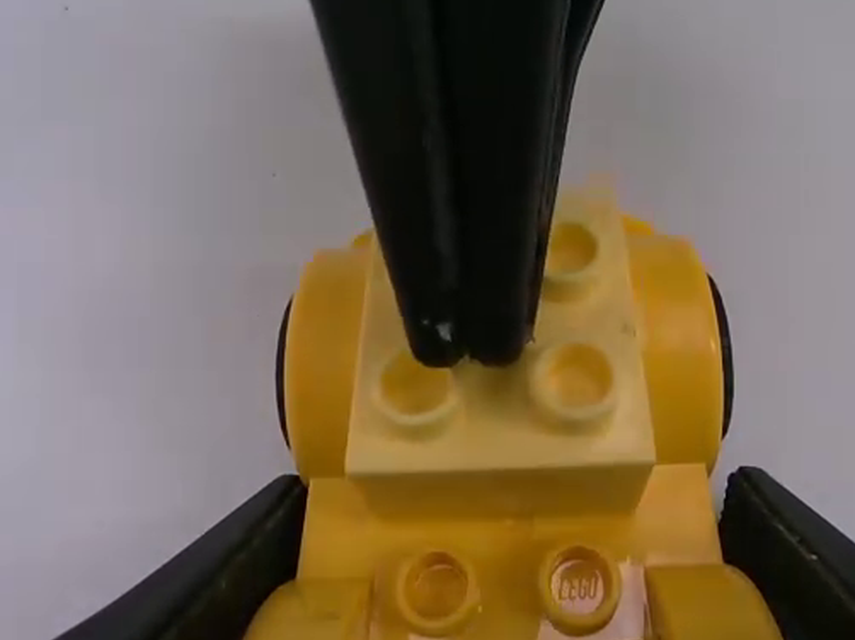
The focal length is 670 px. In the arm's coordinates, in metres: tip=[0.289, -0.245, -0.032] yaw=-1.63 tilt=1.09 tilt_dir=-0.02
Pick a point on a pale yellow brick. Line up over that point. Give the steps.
Pale yellow brick: pixel (504, 424)
Going straight down, the gripper lands at: (522, 509)
Gap right in the image ≈ 0.001 m
Gap up in the image ≈ 0.001 m
Image right, in the arm's axes = (cos(yaw), sin(yaw)) = (cos(-1.63), sin(-1.63)) = (-0.059, -0.998)
Image up, in the arm's axes = (-sin(yaw), cos(yaw)) = (0.998, -0.059)
Move = gap right · image right + gap up · image up = 0.001 · (-0.059, -0.998) + 0.001 · (0.998, -0.059) = (0.001, -0.001) m
Goal = tip + move = (0.289, -0.245) + (0.001, -0.001) = (0.290, -0.246) m
Distance to move = √(0.001² + (-0.001)²) = 0.001 m
Lined up already (within 0.02 m)? 0.001 < 0.02, so yes
